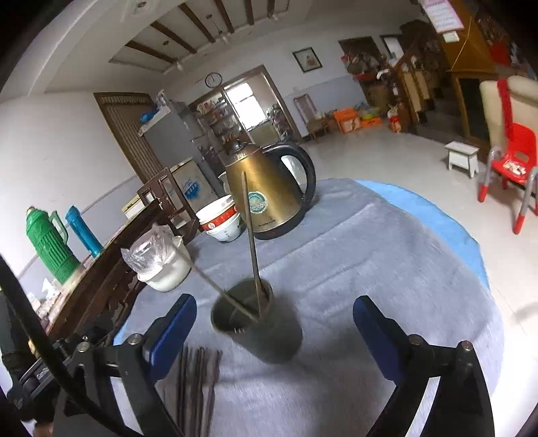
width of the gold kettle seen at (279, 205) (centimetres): 19.9
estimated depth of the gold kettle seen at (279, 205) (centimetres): 45.6
